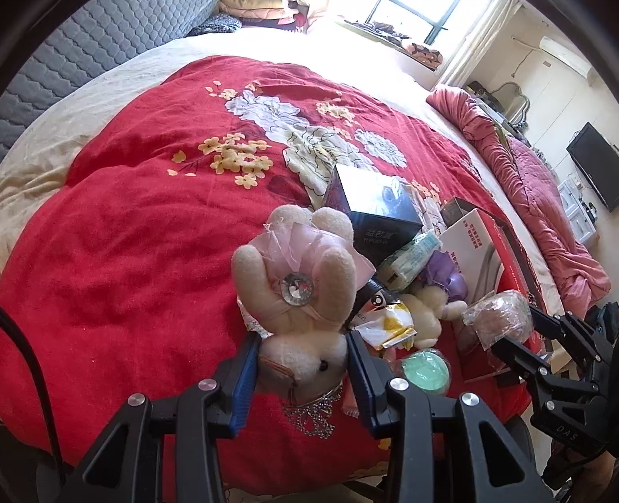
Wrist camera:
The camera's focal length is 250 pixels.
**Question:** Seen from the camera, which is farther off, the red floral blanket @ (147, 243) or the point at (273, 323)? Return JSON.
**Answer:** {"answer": "red floral blanket @ (147, 243)"}

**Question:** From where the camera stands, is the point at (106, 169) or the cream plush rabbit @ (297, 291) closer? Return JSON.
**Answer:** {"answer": "cream plush rabbit @ (297, 291)"}

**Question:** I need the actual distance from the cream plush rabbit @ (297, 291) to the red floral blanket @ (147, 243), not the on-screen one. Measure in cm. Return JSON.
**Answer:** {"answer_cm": 14.6}

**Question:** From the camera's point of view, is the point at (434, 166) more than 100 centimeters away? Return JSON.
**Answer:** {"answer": false}

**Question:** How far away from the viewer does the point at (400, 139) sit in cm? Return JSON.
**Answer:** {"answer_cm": 48.0}

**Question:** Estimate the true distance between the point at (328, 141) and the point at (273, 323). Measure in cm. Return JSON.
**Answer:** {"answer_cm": 32.2}

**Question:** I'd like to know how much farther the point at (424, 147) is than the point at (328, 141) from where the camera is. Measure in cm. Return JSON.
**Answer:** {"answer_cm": 16.4}

